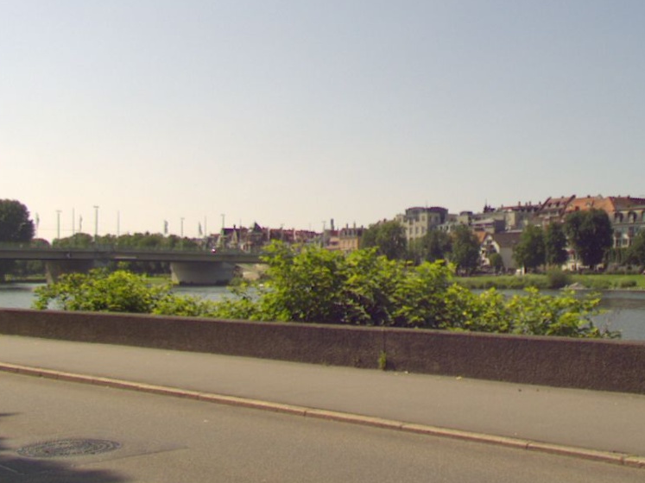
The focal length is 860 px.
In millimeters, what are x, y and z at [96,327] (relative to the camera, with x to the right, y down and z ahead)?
(-4543, 1693, 17739)

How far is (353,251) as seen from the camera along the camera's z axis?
1485 cm

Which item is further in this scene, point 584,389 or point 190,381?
point 190,381

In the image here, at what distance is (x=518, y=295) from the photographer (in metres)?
13.4

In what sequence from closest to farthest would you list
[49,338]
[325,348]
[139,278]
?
1. [325,348]
2. [49,338]
3. [139,278]

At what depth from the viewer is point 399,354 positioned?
1204 cm

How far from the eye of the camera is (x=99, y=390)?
11967 millimetres

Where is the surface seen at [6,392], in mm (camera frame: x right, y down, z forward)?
(-4213, 1961, 11815)

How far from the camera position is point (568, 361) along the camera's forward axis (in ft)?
33.4

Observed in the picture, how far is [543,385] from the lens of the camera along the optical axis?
10.4 meters

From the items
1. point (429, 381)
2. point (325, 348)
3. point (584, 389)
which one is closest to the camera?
point (584, 389)

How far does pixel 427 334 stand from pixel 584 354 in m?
2.34

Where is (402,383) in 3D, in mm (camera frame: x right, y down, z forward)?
(1056, 1798, 11177)

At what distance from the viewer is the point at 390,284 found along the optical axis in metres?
14.1

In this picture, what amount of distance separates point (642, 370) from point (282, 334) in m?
6.00

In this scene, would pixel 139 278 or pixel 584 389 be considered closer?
pixel 584 389

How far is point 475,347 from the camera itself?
439 inches

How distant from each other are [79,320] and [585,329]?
1072cm

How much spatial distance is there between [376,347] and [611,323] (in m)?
3.30

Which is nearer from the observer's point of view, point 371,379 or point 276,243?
point 371,379

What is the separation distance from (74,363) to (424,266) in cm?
602

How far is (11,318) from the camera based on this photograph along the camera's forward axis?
802 inches

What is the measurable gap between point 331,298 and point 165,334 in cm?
366
